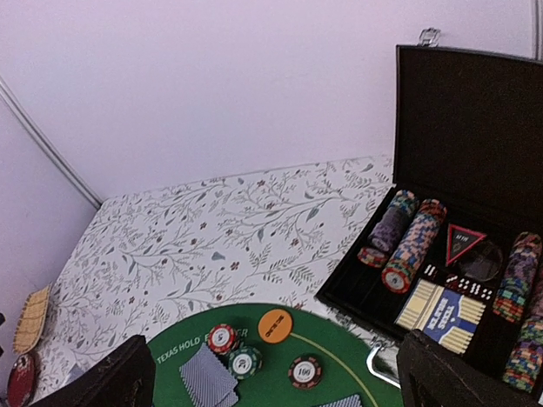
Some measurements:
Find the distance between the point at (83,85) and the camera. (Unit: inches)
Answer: 21.8 inches
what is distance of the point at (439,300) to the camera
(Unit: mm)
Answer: 288 millimetres
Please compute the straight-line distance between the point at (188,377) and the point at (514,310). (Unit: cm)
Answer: 41.8 centimetres
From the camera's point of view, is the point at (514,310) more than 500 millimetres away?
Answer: nope
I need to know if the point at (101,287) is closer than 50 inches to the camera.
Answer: yep
